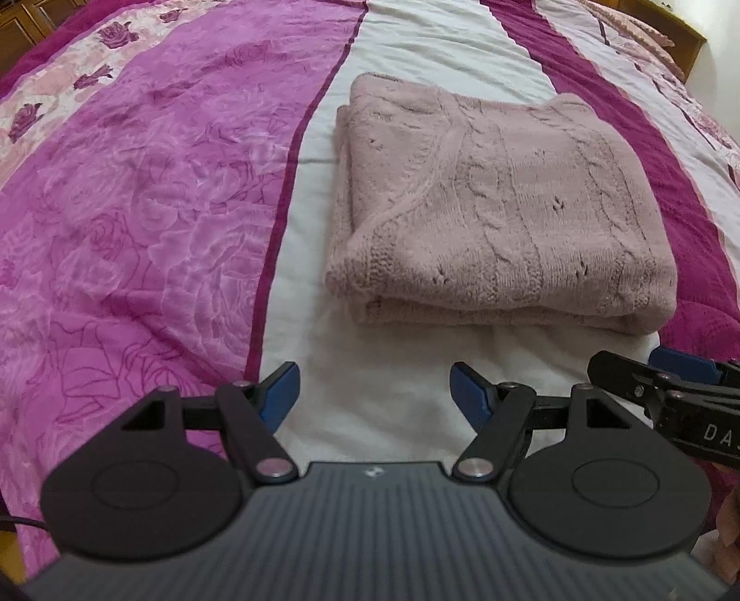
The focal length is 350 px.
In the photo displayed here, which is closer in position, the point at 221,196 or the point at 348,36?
the point at 221,196

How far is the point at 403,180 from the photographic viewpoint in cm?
17.5

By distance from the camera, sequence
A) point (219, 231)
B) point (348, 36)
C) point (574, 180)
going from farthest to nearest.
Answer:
point (348, 36), point (219, 231), point (574, 180)

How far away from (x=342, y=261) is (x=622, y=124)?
464 mm

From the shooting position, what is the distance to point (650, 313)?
15.4 centimetres

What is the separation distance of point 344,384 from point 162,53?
0.631 metres

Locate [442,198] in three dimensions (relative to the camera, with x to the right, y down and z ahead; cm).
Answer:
(3.7, -4.7, 18.1)

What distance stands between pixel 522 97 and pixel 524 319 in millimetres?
309

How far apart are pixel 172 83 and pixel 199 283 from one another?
32.7 centimetres

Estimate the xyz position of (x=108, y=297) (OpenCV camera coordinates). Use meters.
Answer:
(-0.173, 0.009, 0.174)

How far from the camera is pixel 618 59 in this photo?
0.553 metres

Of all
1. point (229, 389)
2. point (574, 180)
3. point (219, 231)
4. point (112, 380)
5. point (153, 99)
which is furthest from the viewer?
point (153, 99)

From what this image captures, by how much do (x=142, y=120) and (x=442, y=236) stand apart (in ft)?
1.180

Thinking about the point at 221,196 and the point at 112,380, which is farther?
the point at 221,196

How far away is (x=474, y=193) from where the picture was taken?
185 millimetres

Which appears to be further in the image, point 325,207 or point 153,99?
point 153,99

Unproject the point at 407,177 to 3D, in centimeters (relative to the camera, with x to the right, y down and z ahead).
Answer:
(1.7, -5.7, 17.8)

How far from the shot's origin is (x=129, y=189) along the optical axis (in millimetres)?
222

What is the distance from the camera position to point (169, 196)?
8.64 inches

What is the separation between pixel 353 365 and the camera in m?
0.183

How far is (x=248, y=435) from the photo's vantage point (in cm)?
6.9

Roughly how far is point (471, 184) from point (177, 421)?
18.1cm

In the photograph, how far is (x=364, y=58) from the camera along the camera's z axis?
1.234ft
